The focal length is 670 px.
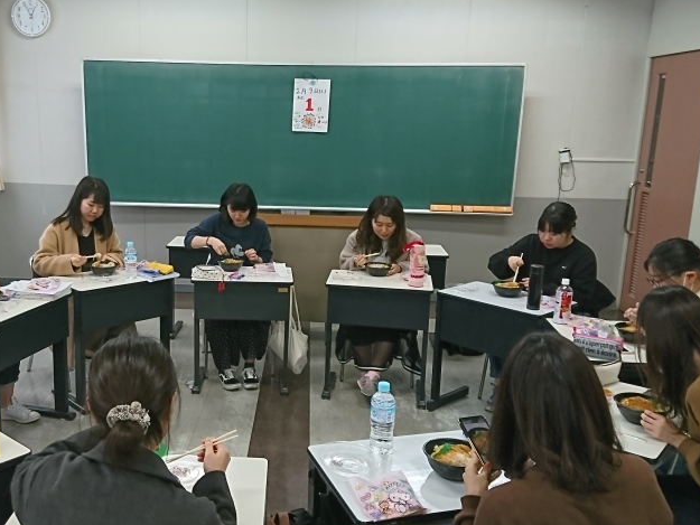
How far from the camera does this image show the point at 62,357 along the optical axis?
3599 mm

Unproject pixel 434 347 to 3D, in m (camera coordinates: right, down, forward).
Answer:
(0.49, 0.51, 4.16)

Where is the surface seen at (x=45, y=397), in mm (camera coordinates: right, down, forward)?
(-1846, 824, 3876)

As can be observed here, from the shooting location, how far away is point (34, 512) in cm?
125

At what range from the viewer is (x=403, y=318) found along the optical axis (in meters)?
4.02

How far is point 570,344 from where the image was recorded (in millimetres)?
1505

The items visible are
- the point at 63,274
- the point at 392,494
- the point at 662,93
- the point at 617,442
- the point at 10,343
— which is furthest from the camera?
the point at 662,93

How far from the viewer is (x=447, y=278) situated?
6.20m

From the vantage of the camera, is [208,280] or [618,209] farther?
[618,209]

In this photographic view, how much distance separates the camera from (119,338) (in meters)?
1.43

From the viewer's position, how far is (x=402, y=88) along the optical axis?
578cm

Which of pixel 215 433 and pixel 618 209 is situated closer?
pixel 215 433

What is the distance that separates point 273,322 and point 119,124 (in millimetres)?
2565

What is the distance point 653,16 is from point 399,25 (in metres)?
2.07

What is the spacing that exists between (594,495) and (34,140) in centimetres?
574

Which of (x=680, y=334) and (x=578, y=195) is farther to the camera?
(x=578, y=195)

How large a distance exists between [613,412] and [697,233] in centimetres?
312

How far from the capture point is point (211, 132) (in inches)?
226

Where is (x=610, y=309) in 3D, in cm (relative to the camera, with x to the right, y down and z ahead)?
(230, 42, 637)

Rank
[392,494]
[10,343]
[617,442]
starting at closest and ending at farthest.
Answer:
[617,442] → [392,494] → [10,343]

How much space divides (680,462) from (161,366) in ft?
6.21

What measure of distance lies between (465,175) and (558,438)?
469 centimetres

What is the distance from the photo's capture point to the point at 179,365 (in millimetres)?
4536
